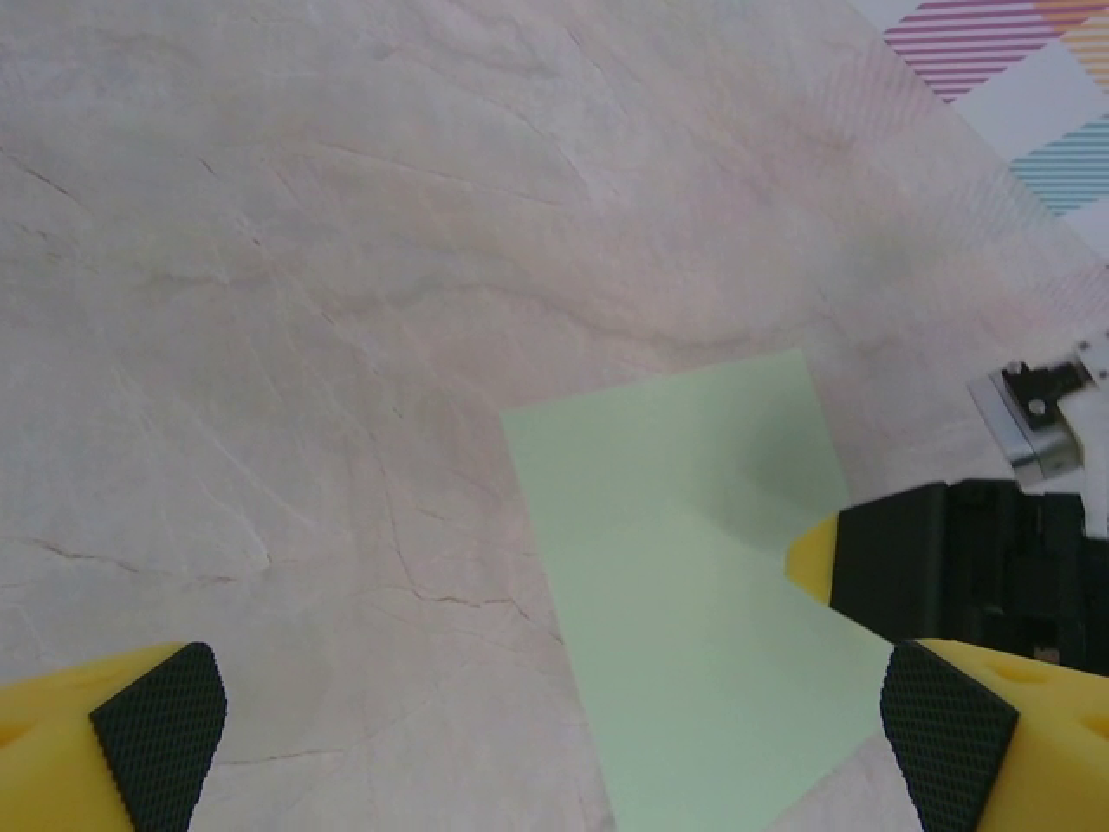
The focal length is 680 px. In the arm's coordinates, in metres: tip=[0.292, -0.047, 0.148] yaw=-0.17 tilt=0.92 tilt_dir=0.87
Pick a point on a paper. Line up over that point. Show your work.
Paper: at (725, 685)
Where the gripper would land: (298, 653)
Offset right in the picture ≈ 0.174 m
Offset up in the picture ≈ -0.017 m
Picture right, in the arm's axes = (cos(yaw), sin(yaw)) = (cos(-0.17), sin(-0.17)) = (0.986, -0.169)
Picture up, in the arm's axes = (-sin(yaw), cos(yaw)) = (0.169, 0.986)
Move = offset right · picture right + offset up · picture up = 0.174 · (0.986, -0.169) + (-0.017) · (0.169, 0.986) = (0.169, -0.046) m
New position = tip + move = (0.292, -0.047) + (0.169, -0.046) = (0.461, -0.093) m
Distance to move = √(0.169² + (-0.046)²) = 0.175 m
Already lined up (within 0.02 m)? 0.175 ≥ 0.02, so no
